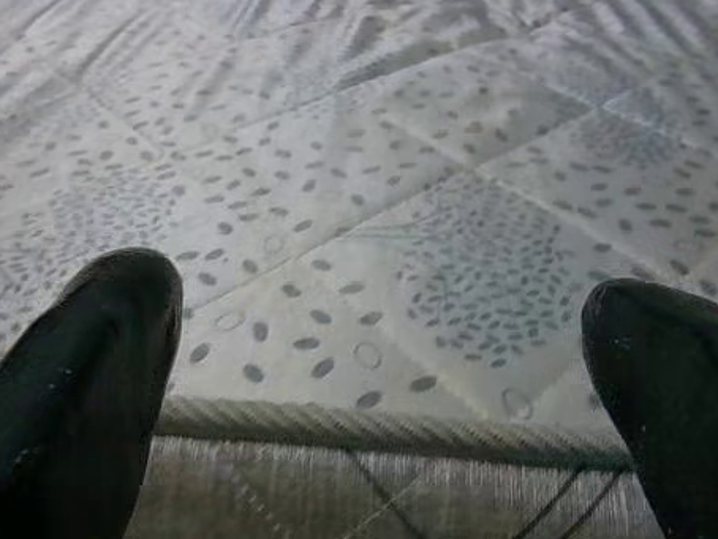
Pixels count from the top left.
<question>which one is more distant the spot at pixel (514, 207) or the spot at pixel (269, 523)</question>
<answer>The spot at pixel (514, 207)</answer>
<question>Give me the range from the camera to the spot at pixel (173, 492). Measure in cm. No need to be exact.</question>
<answer>19 cm</answer>
<question>Would the spot at pixel (578, 15) be farther from the viewpoint than the spot at pixel (244, 127)? Write 1 for yes and 0 for no.</question>
<answer>1</answer>
<question>Find out if the spot at pixel (423, 419) is farther than 30 cm from the camera
Write 1 for yes and 0 for no.</question>
<answer>0</answer>
<question>Calculate the distance from the spot at pixel (578, 15) to the spot at pixel (252, 486). Measure in cm. No need to be exact.</question>
<answer>40 cm</answer>
<question>Taking 38 cm as the threshold, is the spot at pixel (252, 486) beyond it from the camera? Write 1 for yes and 0 for no.</question>
<answer>0</answer>
